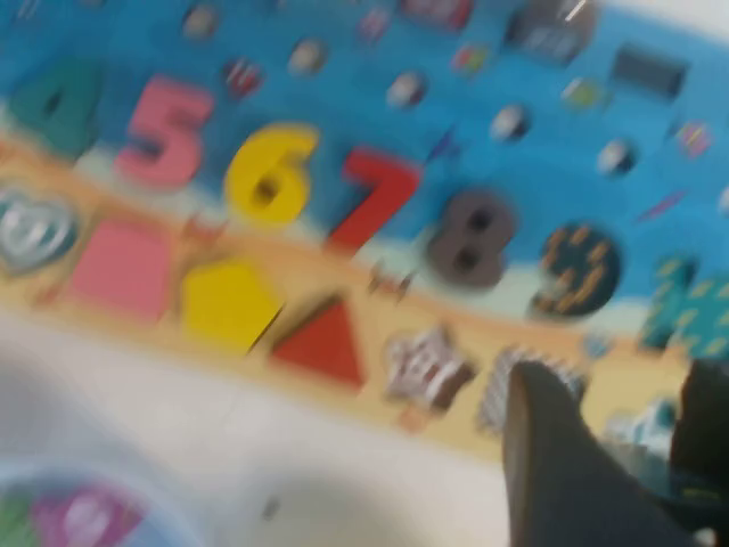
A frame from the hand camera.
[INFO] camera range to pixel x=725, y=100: 26 cm.
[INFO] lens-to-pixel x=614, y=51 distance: 26 cm.
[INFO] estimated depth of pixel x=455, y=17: 26 cm.
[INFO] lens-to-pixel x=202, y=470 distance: 27 cm.
